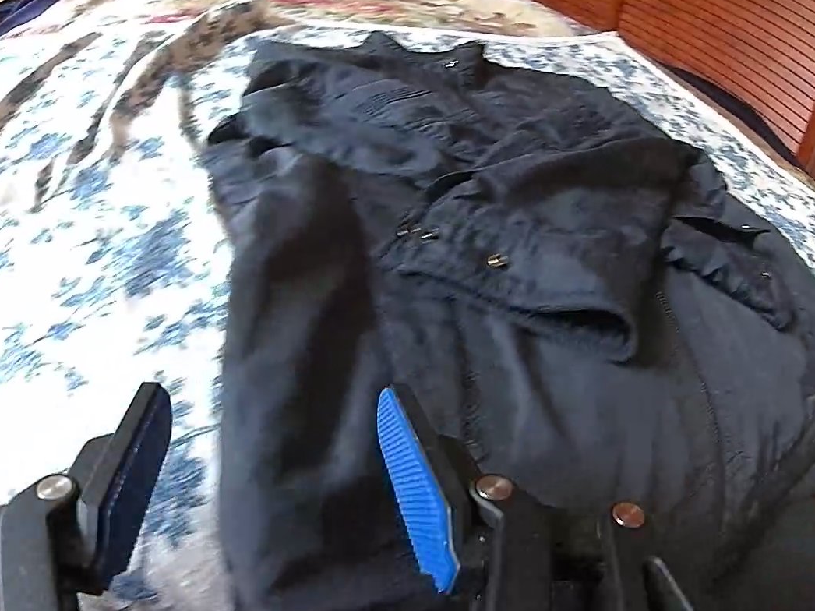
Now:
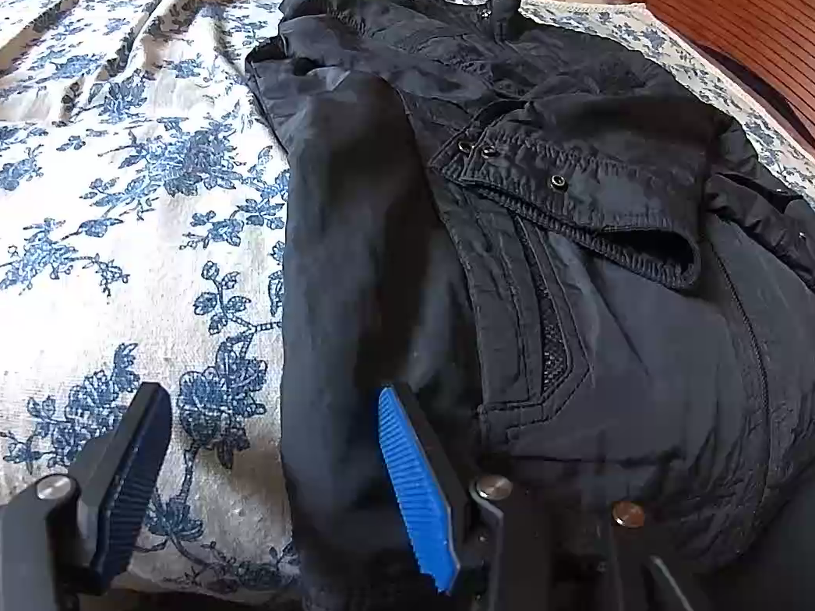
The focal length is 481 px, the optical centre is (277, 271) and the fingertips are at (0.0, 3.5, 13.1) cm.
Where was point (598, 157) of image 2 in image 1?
[540, 231]
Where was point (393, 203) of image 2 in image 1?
[324, 309]
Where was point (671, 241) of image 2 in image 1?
[607, 317]
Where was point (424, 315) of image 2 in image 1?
[347, 416]
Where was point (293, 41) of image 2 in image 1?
[251, 119]
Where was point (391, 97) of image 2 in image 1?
[337, 182]
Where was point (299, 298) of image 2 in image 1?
[232, 409]
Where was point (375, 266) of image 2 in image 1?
[300, 380]
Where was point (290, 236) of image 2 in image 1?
[226, 349]
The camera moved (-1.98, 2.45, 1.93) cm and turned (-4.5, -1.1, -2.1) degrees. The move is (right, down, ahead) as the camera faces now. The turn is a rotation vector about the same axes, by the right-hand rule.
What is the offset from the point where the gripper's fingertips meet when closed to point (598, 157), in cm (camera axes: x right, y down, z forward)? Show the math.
In image 1: (540, 231)
Lens distortion: too large to triangulate
Estimated depth ≈ 19.8 cm
Right of the camera ≈ 16.2 cm
Down from the camera ≈ -5.7 cm
Offset = (right, down, depth) - fingertips = (16.2, -5.7, 19.8) - (0.0, 3.5, 13.1) = (16.2, -9.2, 6.7) cm
Between the fingers? no
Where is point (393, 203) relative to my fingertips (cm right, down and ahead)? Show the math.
In image 1: (324, 309)
Lens distortion: small
With the camera's turn undone = (324, 309) rotated by (4.5, 1.1, 2.1) degrees = (332, 273)
Parallax in y = 273 - 203 = 70 px
Pixels from centre = 273 - 271 = 2 px
Depth = (focal length × move down - pixels from centre × move ahead) / parallax = (481 × 2.45 - 2 × 1.93) / 70 = (1178.45 - 3.86) / 70 = 1174.59 / 70 = 16.8 cm
Right of the camera = (x - centre x) × depth / focal length = (393 - 277) × 16.8 / 481 = 4.1 cm
Down from the camera = (y - centre y) × depth / focal length = (203 - 271) × 16.8 / 481 = -2.4 cm
Offset = (right, down, depth) - fingertips = (4.1, -2.4, 16.8) - (0.0, 3.5, 13.1) = (4.1, -5.9, 3.7) cm
Between the fingers? no
